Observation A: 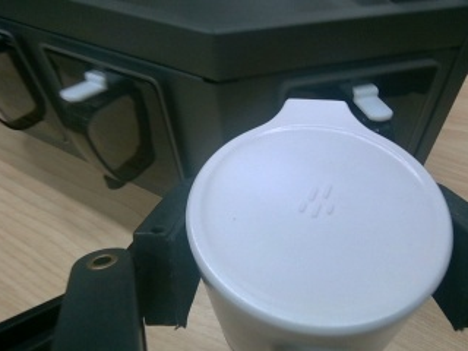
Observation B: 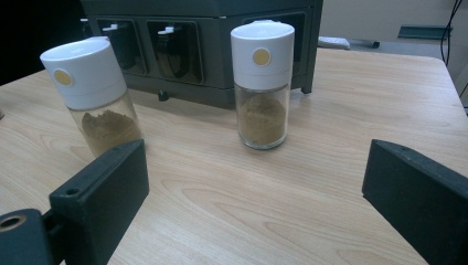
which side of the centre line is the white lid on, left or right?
Left
